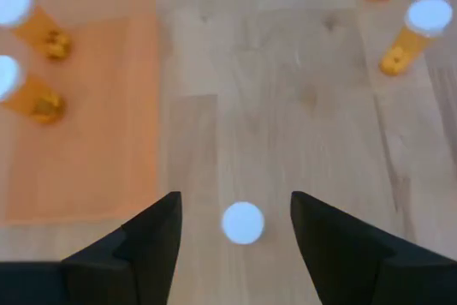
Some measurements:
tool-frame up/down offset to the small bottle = 1.7in down
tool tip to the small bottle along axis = 2.1in
